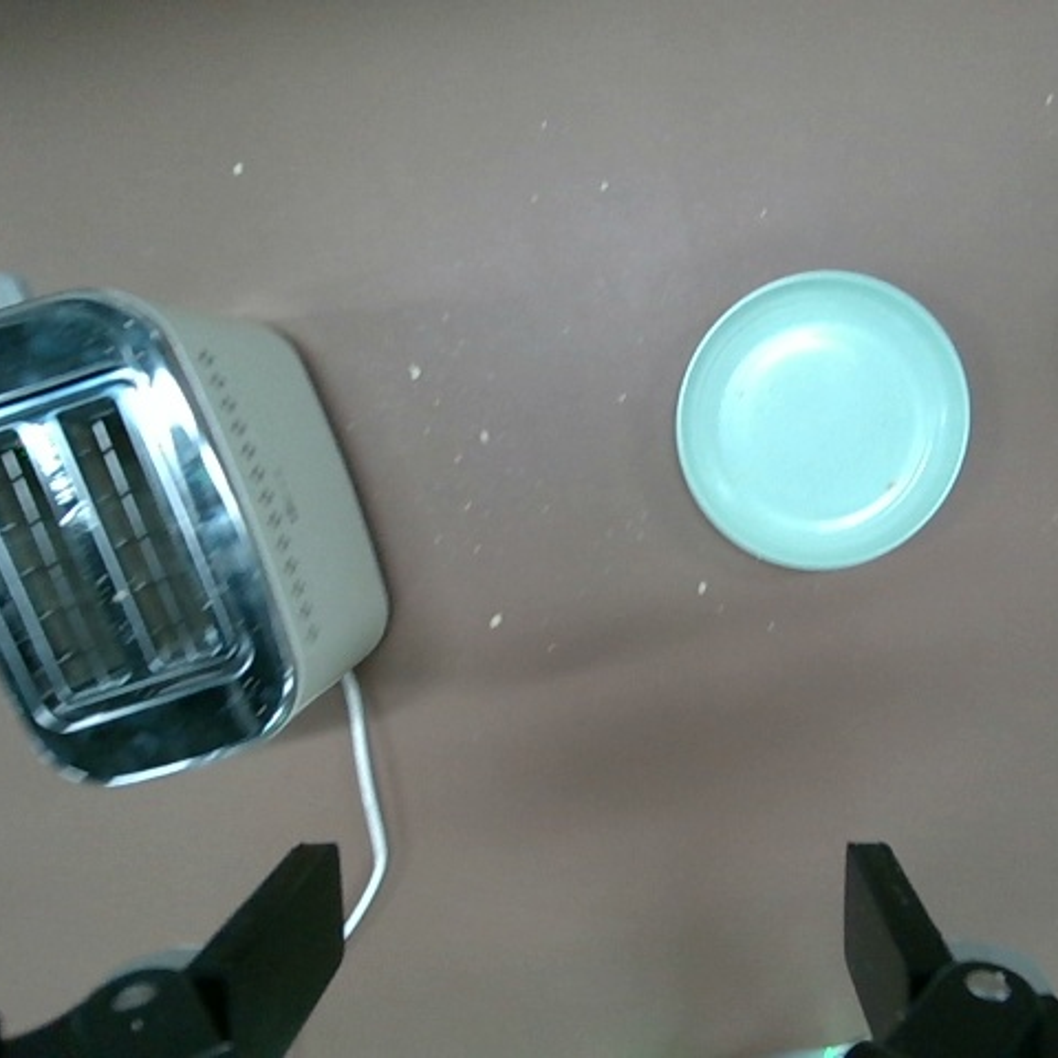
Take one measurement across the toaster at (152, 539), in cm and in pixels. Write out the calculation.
Real size ≈ 24.2 cm
Edges: (58, 297), (235, 750)
Size in the image = √((235 − 58)² + (750 − 297)²) = 486 px
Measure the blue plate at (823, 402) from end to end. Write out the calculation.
Real size ≈ 20.0 cm
Edges: (823, 272), (823, 567)
Size in the image = 567 − 272 = 295 px
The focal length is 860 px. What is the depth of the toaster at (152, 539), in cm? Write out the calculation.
Distance = focal length × real size ÷ size in the image = 860 × 24.2 ÷ 486 = 42.8 cm
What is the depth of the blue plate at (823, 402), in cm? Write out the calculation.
Distance = focal length × real size ÷ size in the image = 860 × 20.0 ÷ 295 = 58.3 cm
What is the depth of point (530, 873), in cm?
65.2
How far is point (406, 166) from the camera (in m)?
0.572
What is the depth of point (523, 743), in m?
0.635
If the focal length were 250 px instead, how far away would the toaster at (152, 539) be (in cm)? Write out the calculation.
Distance = focal length × real size ÷ size in the image = 250 × 24.2 ÷ 486 = 12.4 cm
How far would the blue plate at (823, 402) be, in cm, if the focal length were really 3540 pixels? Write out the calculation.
Distance = focal length × real size ÷ size in the image = 3540 × 20.0 ÷ 295 = 240.0 cm
